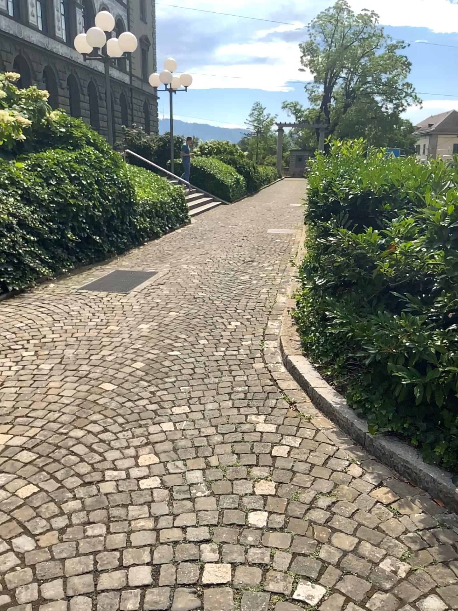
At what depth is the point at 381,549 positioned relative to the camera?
6.37ft

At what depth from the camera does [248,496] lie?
2.27m

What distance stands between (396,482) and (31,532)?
160 cm

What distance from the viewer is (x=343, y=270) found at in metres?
3.63

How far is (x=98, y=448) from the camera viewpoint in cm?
268

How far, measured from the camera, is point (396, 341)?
2.76 meters

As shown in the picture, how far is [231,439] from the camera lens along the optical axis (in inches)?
110

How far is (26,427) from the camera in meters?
2.89

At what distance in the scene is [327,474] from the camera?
2426 mm

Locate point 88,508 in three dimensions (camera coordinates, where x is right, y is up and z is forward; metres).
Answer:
(-0.60, -0.90, 2.19)

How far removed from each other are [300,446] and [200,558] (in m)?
0.96

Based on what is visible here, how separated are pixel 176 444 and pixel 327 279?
5.71ft

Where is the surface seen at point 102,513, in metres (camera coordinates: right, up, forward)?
(-0.53, -0.91, 2.16)

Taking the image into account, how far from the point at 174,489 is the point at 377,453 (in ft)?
3.41

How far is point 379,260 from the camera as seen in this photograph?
9.99 feet

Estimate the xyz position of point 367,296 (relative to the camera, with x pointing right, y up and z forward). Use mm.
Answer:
(901, 18, 3285)

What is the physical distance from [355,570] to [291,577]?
0.24 meters
